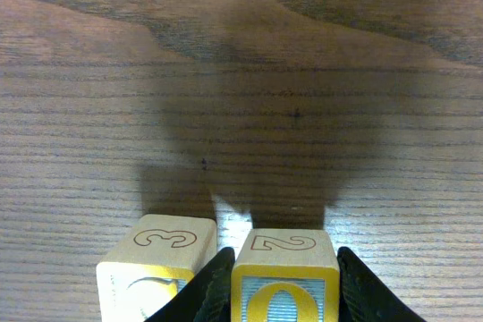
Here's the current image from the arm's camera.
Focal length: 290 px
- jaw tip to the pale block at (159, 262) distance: 0.037 metres.
